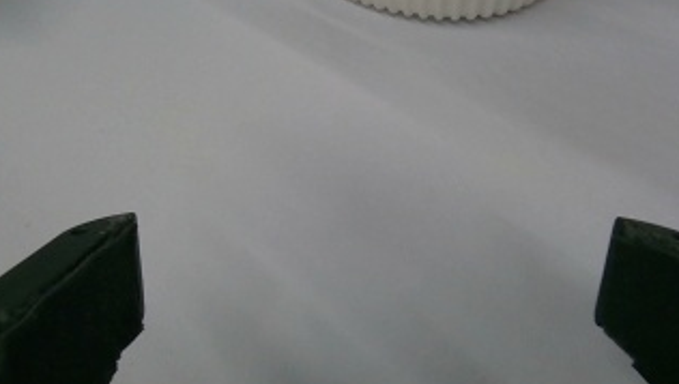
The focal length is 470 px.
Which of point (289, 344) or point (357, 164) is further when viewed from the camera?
point (357, 164)

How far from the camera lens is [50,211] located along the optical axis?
16.9cm

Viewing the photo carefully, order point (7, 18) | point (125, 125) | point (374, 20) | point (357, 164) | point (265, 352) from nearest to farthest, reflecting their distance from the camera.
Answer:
point (265, 352)
point (357, 164)
point (125, 125)
point (374, 20)
point (7, 18)

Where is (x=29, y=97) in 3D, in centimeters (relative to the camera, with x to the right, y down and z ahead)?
(-14.5, -4.4, 21.1)

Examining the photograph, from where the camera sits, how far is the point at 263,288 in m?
0.14

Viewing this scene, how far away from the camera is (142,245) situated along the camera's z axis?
0.16 metres

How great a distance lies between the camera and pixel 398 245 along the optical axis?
0.493 feet

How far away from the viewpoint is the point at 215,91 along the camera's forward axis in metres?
0.20

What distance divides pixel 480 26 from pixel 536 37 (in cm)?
2.5

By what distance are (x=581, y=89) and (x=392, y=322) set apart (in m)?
0.12

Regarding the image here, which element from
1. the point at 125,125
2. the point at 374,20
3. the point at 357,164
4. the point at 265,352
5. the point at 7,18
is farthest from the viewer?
the point at 7,18

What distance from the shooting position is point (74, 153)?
0.613 feet

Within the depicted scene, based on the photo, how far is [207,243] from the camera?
0.511ft

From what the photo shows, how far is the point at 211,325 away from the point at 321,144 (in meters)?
0.08

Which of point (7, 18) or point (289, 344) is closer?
point (289, 344)

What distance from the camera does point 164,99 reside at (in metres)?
0.20

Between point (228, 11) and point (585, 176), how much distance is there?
184mm

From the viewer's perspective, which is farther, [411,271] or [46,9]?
[46,9]

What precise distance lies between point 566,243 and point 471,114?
0.201 ft

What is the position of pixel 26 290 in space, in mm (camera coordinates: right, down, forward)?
(-41, 13, 60)

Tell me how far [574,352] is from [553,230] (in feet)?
0.13

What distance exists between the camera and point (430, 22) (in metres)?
0.22

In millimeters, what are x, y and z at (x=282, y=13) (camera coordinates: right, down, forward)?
(-29, -90, 234)
